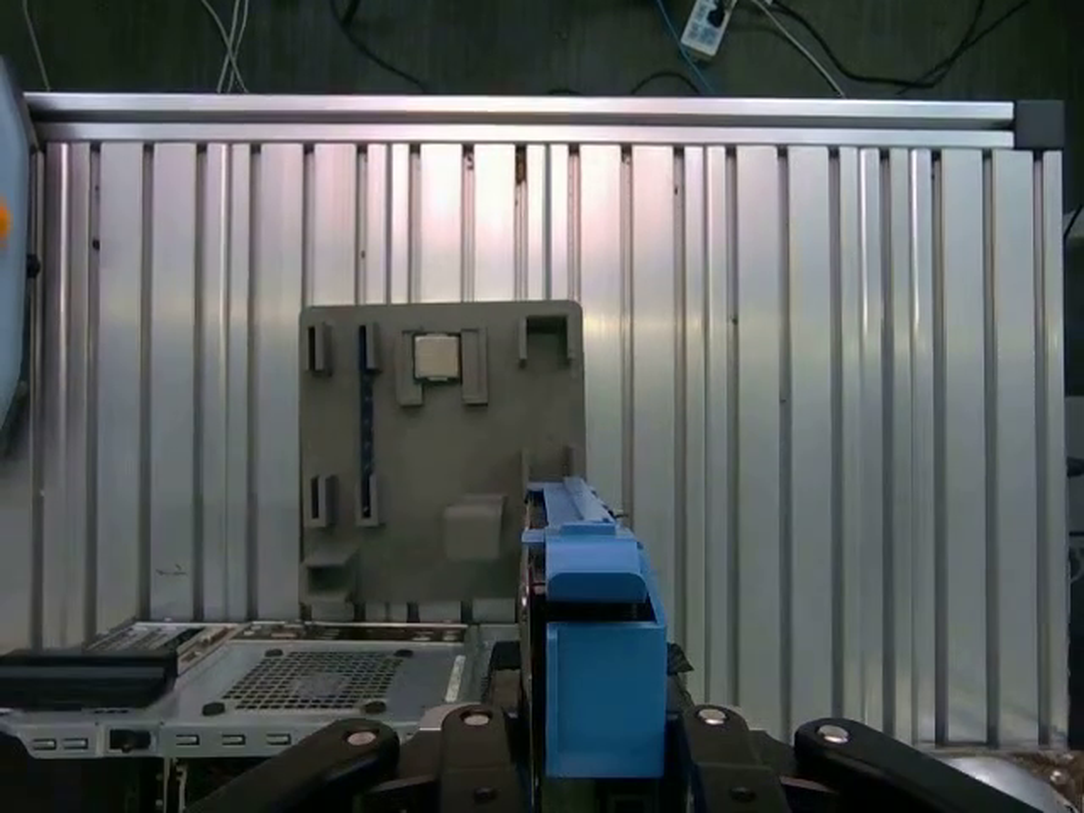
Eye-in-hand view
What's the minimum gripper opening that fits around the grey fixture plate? 20.6 centimetres
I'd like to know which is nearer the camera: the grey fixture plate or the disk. the disk
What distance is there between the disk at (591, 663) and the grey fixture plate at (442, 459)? 38.7 centimetres
